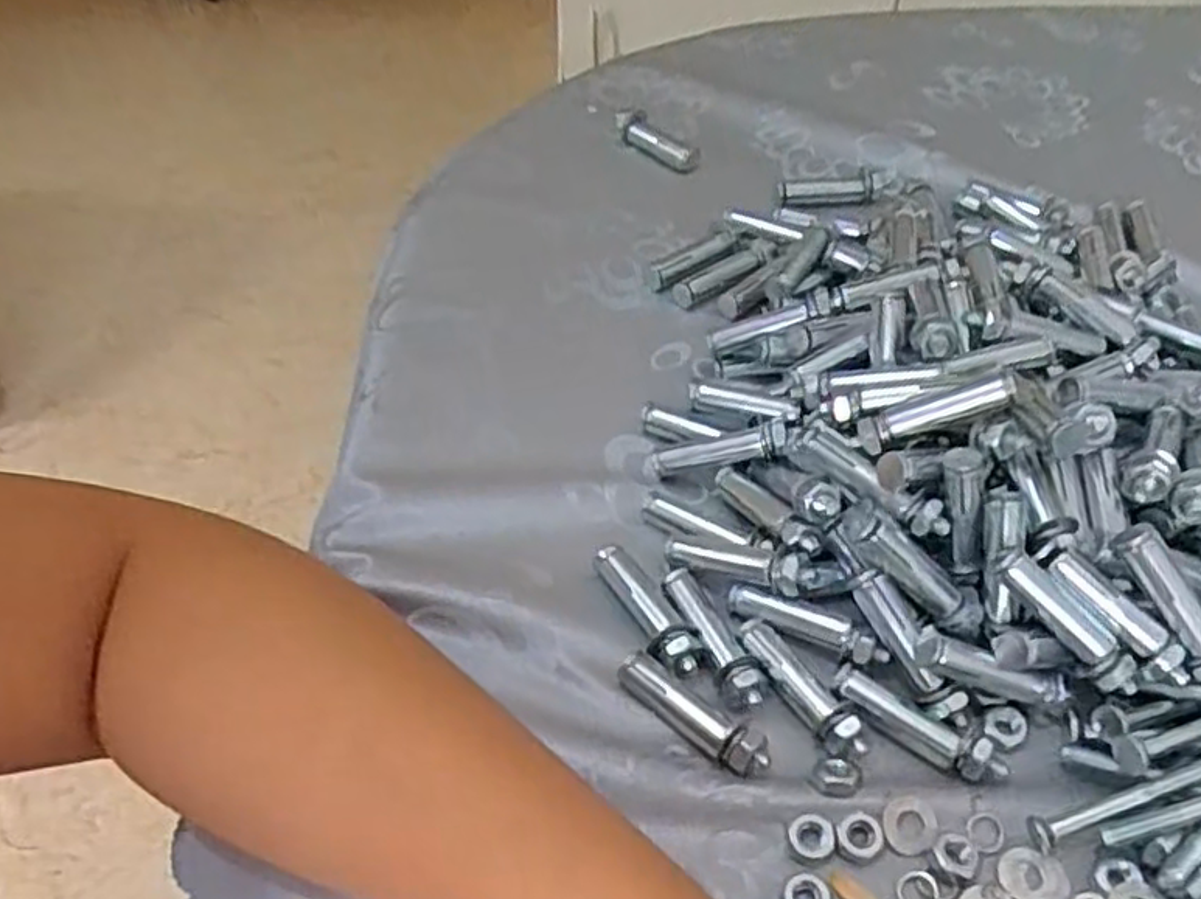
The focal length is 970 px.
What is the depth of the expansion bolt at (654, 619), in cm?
32.0
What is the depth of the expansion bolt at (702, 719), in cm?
29.8
